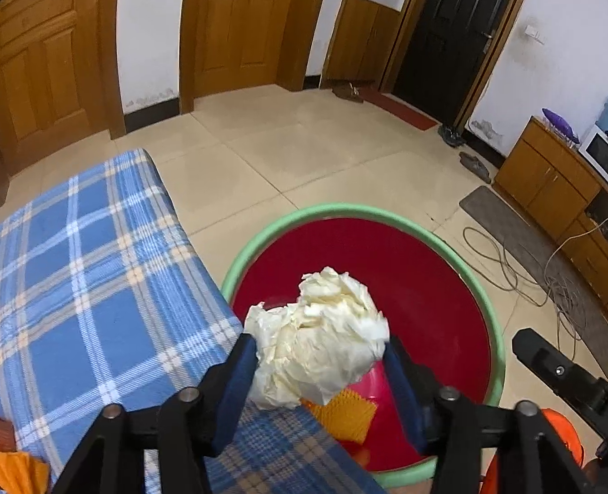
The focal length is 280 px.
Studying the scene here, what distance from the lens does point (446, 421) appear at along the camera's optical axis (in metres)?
0.060

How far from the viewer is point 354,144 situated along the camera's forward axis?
1.500 metres

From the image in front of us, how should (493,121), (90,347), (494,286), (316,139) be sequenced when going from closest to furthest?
(90,347) → (494,286) → (316,139) → (493,121)

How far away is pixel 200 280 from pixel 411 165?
153.9 cm

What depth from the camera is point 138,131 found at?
1.317 m

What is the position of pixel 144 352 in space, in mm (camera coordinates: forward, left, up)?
(141, 99, -61)

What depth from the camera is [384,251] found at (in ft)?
0.958

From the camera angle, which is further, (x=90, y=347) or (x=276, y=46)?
(x=276, y=46)

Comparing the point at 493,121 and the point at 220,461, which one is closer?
the point at 220,461

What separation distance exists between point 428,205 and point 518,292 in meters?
0.606

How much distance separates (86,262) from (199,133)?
1.394 meters

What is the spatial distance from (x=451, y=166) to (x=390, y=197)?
732 mm

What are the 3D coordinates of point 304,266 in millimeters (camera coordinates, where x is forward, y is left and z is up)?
(292, -1, -20)

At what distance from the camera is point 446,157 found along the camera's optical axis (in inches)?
65.18

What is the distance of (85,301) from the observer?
0.152m

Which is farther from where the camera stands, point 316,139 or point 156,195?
point 316,139

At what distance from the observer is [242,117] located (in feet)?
5.008

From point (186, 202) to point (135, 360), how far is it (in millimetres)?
972

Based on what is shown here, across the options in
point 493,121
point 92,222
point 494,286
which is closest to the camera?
point 92,222

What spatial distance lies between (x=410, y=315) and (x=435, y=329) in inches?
1.69

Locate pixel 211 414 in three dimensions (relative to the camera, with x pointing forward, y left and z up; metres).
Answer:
(0.065, 0.027, -0.046)

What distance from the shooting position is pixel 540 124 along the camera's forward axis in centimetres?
104.6

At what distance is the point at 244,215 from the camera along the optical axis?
1.007 m
